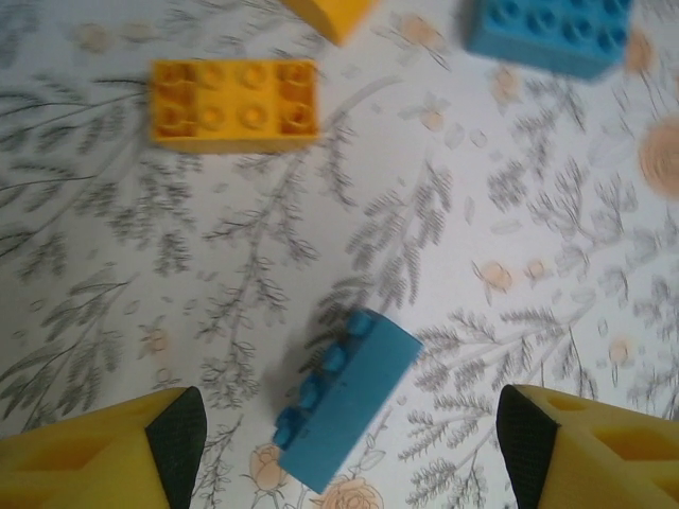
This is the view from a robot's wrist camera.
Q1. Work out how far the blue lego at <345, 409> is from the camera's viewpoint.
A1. ~144 mm

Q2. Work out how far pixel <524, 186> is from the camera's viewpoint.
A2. ~187 mm

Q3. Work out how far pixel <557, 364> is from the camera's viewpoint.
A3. ~184 mm

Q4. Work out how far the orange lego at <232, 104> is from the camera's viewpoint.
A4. ~158 mm

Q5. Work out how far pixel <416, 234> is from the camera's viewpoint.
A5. ~181 mm

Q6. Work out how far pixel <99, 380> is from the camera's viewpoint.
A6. ~166 mm

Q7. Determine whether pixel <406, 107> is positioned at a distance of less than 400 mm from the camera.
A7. yes

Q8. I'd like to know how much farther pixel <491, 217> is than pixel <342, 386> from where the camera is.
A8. ~41 mm

